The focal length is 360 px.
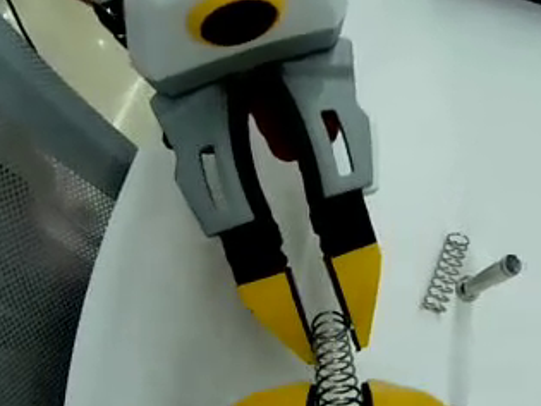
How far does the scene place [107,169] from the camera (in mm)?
255

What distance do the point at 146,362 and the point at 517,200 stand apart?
10.94 inches

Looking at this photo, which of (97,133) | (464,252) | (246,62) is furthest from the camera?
(97,133)

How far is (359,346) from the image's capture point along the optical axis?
0.141m

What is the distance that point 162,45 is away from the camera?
0.099m

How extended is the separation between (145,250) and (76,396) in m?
0.113

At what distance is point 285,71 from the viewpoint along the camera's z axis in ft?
0.448

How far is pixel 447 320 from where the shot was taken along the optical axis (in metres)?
0.193

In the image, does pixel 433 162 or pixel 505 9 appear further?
pixel 505 9

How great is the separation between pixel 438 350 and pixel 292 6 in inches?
7.70

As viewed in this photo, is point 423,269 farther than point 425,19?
No

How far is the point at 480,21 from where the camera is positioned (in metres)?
0.314

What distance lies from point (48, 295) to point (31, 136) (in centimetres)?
11.0

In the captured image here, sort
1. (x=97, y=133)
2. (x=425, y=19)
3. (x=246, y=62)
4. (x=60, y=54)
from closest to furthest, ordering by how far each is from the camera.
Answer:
(x=246, y=62), (x=97, y=133), (x=425, y=19), (x=60, y=54)

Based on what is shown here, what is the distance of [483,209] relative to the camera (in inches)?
8.73

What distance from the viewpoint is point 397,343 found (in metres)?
0.191

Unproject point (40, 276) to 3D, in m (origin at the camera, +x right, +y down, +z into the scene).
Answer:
(-0.170, 0.050, 0.221)

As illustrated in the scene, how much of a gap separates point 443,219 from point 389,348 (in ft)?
0.307

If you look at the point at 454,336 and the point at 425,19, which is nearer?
the point at 454,336

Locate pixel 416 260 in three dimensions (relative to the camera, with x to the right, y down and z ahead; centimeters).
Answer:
(9.0, 3.6, 21.1)

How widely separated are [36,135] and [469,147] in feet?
1.033

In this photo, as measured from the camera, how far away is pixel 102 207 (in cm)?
26.7

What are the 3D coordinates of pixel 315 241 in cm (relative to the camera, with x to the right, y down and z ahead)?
(2.7, 2.4, 22.2)
